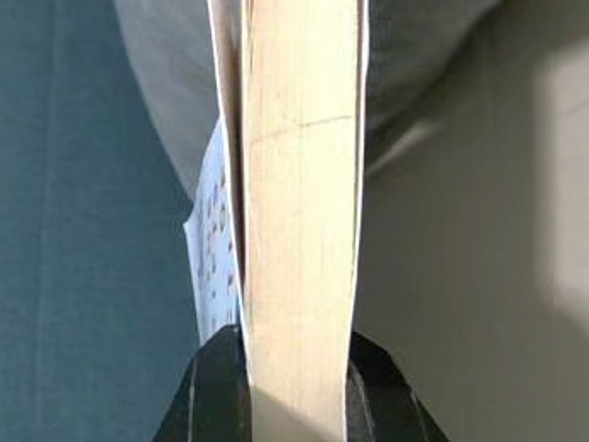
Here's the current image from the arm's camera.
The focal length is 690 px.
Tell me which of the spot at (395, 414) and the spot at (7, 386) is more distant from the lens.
The spot at (7, 386)

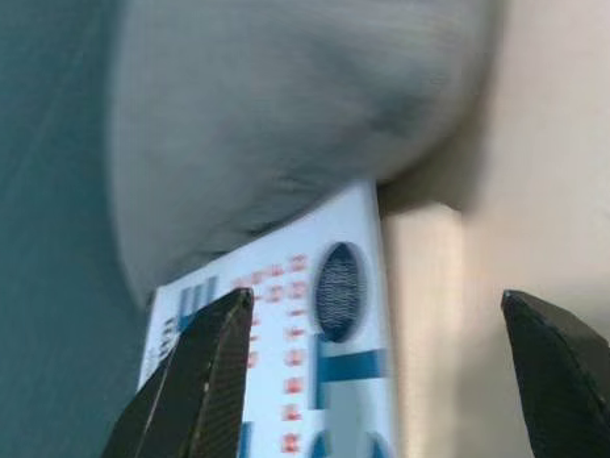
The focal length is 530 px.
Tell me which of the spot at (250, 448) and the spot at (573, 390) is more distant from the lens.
The spot at (250, 448)

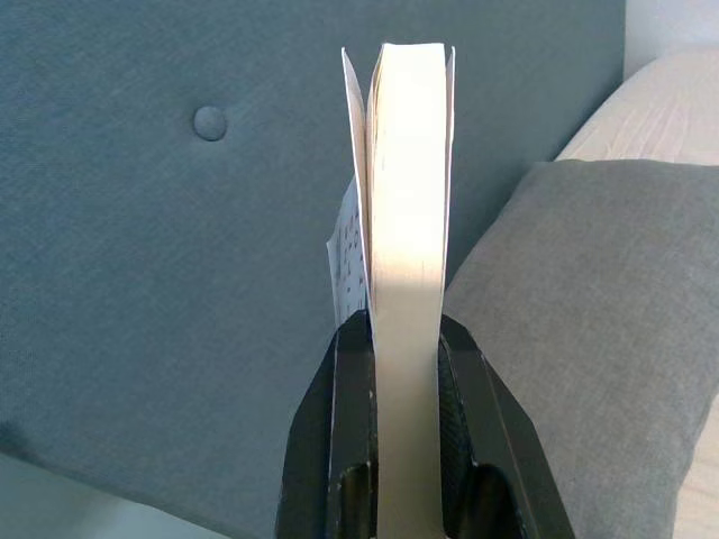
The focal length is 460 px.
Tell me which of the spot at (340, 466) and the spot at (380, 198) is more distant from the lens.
The spot at (380, 198)

